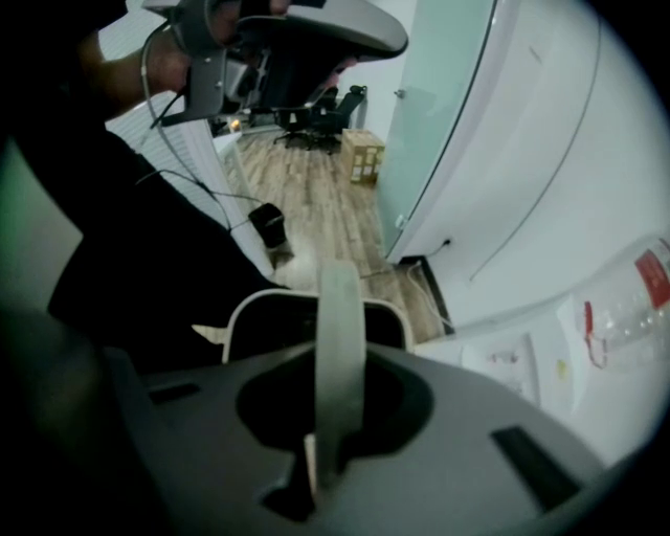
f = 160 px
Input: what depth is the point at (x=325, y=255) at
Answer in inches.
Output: about 45.6 inches
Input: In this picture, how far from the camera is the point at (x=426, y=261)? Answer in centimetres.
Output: about 108.9 centimetres
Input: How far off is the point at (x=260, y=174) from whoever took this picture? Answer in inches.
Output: about 67.5 inches
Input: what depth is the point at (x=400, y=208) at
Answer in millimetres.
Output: about 925 millimetres
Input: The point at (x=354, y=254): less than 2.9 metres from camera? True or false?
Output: true
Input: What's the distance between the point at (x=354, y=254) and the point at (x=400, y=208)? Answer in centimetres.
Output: about 46.3 centimetres
